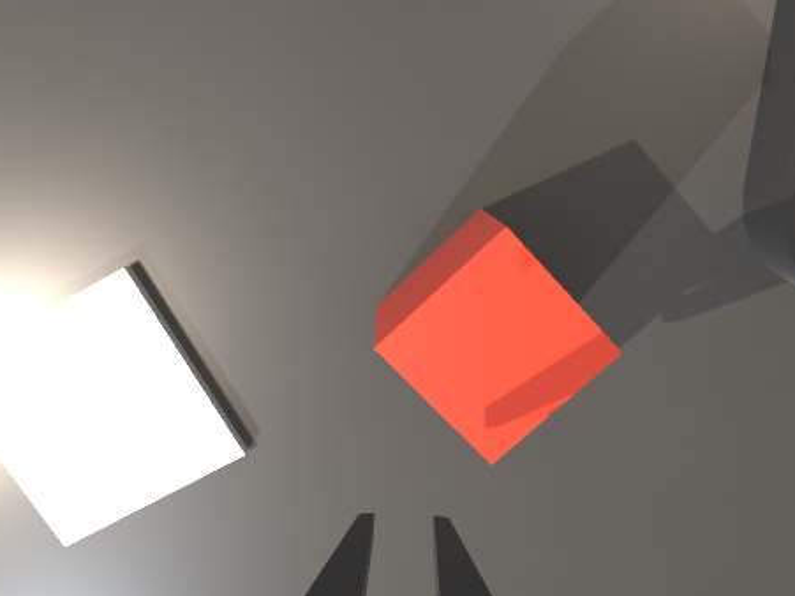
Prompt: Say whether the cube at pixel (489,337) is less than 23 millimetres from the pincer tips.
Response: No.

Prompt: In a straight line, how far is point (184,330) from the fingertips? Answer in mm.
Response: It measures 95 millimetres.

Prompt: How far away from the fingertips is the tile at pixel (94,408)? Answer in mm.
Response: I'd put it at 111 millimetres.

